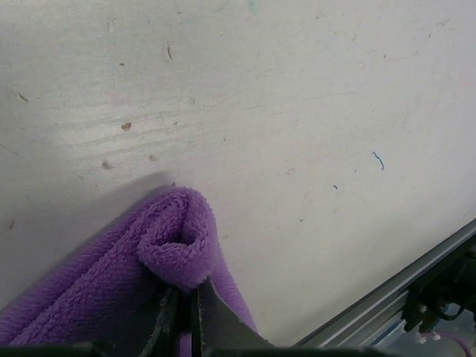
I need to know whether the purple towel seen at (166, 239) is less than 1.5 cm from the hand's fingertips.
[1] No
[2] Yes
[1]

